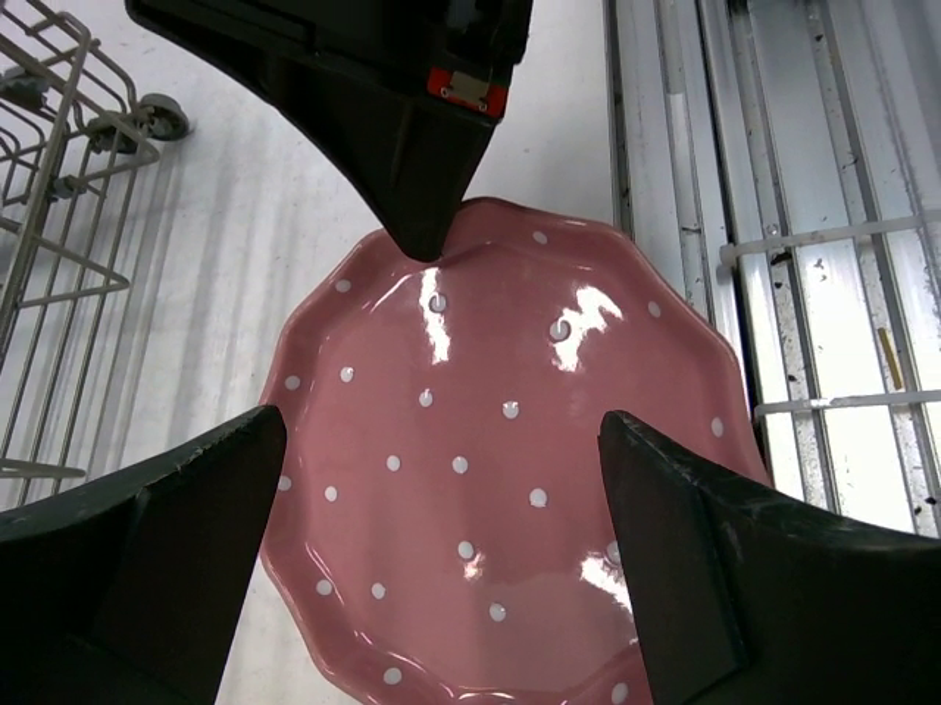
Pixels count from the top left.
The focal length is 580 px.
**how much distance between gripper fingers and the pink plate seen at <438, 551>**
0.090 m.

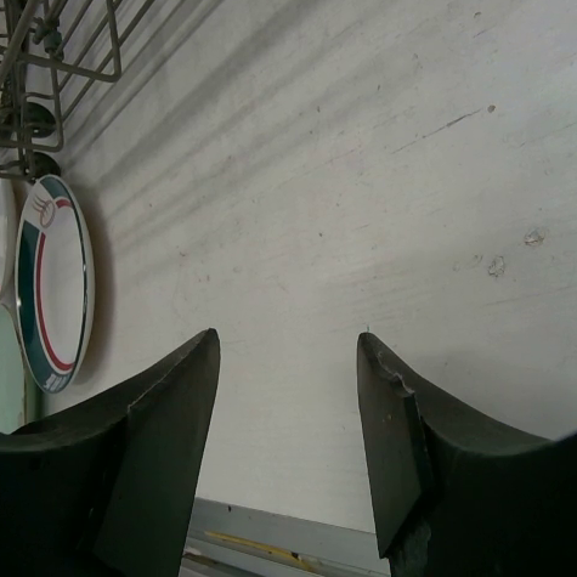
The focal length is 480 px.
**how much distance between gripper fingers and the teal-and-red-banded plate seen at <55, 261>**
0.409 m.

